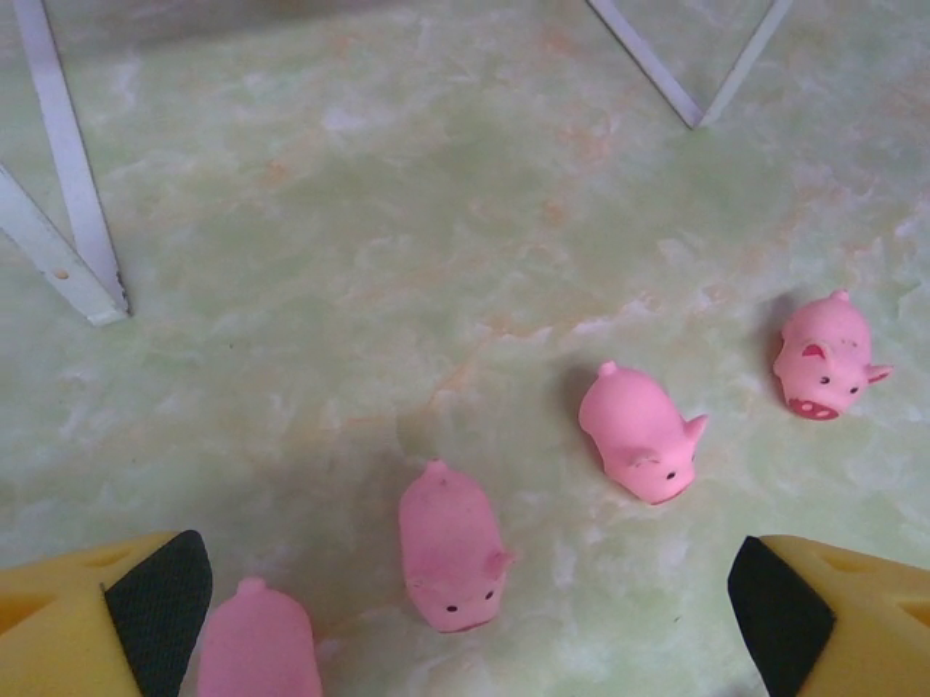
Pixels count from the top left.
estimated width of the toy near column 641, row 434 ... 1.7 inches
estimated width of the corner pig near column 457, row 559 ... 1.2 inches
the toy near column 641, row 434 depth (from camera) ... 7.3 inches
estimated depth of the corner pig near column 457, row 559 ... 6.4 inches
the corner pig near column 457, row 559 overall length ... 1.8 inches
